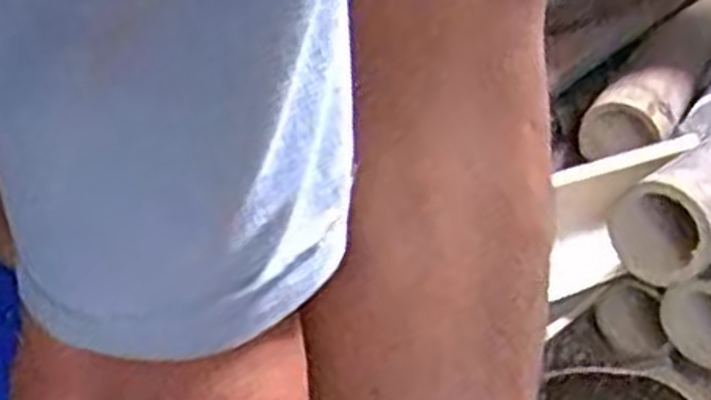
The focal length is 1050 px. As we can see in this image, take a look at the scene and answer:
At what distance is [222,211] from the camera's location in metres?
0.255

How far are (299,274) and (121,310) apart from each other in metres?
0.049

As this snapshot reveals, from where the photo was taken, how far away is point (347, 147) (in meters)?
0.295

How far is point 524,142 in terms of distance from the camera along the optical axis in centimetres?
33.2

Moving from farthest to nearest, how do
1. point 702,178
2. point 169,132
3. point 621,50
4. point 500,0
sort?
point 621,50 → point 702,178 → point 500,0 → point 169,132

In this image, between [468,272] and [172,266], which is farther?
[468,272]

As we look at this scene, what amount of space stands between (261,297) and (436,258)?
0.229ft

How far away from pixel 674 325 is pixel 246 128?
1.701 ft

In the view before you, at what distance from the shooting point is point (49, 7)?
228 mm

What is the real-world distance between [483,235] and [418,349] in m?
0.042

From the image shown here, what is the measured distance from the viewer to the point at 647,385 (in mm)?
546

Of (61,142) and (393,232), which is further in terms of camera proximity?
(393,232)

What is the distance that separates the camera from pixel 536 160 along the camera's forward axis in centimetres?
33.7

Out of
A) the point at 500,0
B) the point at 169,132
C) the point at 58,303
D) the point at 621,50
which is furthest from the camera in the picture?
the point at 621,50

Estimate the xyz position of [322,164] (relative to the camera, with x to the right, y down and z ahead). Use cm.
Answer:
(-0.9, -1.0, 28.6)

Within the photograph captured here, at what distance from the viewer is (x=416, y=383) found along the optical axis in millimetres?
335

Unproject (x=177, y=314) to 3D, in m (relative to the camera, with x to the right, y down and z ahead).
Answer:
(-0.044, 0.029, 0.265)

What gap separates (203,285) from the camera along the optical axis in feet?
0.868

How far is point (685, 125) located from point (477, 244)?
538 millimetres

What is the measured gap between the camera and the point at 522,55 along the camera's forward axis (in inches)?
12.99

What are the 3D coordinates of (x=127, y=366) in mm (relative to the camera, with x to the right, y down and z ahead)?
(-60, 44, 283)

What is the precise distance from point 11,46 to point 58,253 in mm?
54

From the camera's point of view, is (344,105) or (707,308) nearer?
(344,105)
